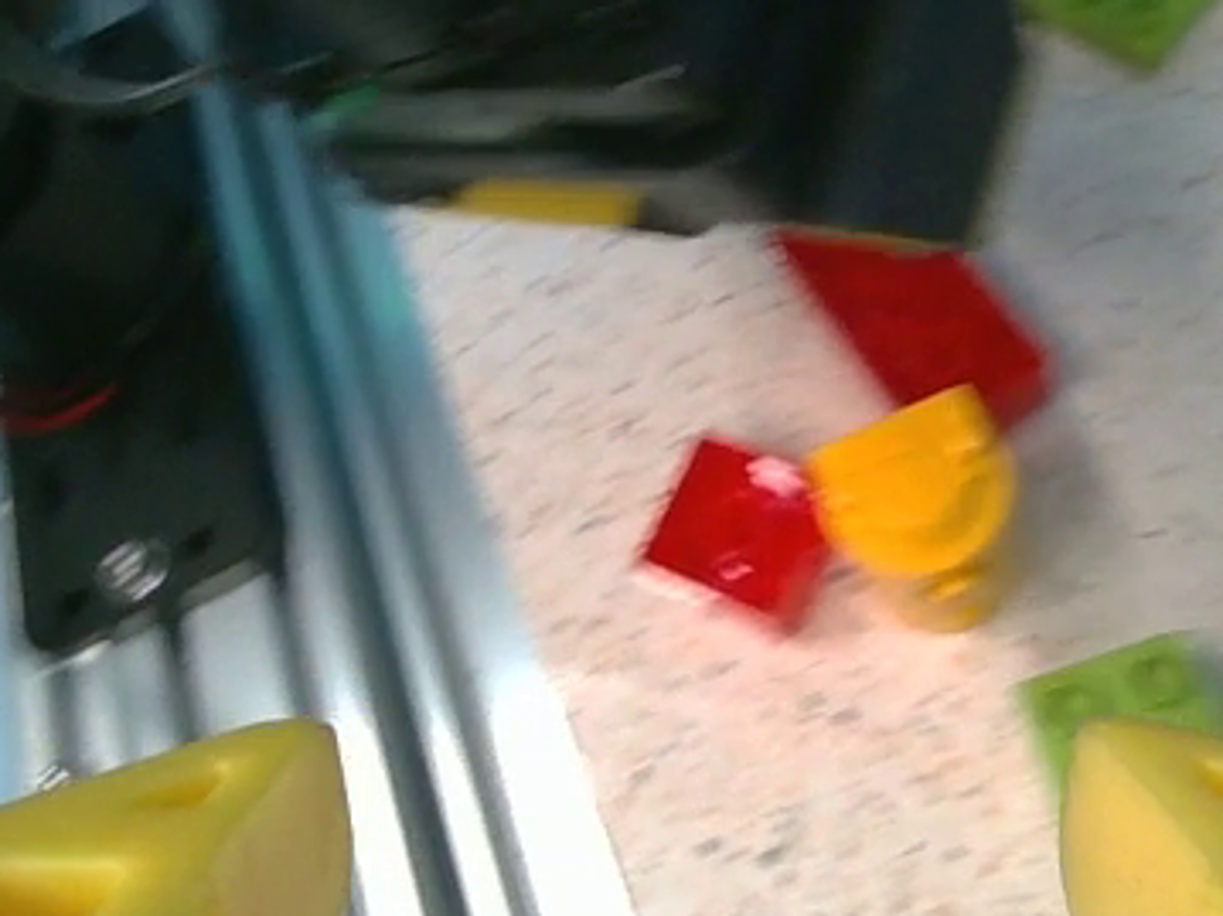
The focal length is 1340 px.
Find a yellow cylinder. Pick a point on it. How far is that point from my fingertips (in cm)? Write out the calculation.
Where the fingertips would meet: pixel (702, 788), depth: about 9.3 cm
Yellow cylinder: pixel (918, 492), depth: about 23.9 cm
Ahead = object depth - fingertip depth = 23.9 - 9.3 = 14.6 cm
Right of the fingertips: about 4.1 cm
Down from the fingertips: about 0.1 cm
Straight-line distance = sqrt(ahead^2 + right^2 + down^2) = sqrt(14.6^2 + 4.1^2 + 0.1^2) = 15.2 cm
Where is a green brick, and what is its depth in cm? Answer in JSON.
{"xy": [1159, 679], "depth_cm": 24.0}
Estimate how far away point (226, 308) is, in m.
0.362
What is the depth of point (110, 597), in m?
0.324
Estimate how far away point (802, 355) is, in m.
0.312
